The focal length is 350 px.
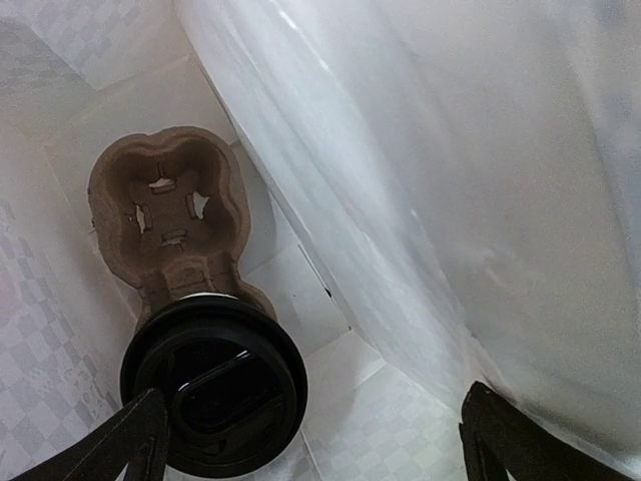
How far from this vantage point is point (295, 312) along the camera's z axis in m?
0.282

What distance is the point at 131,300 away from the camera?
0.245m

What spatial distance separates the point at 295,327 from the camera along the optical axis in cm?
28.3

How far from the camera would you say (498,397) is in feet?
0.263

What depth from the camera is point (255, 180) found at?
0.894 feet

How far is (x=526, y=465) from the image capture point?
5.7 cm

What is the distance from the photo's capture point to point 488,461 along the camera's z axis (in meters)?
0.077

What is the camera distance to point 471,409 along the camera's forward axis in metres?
0.088

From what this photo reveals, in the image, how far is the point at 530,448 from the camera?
0.189 feet
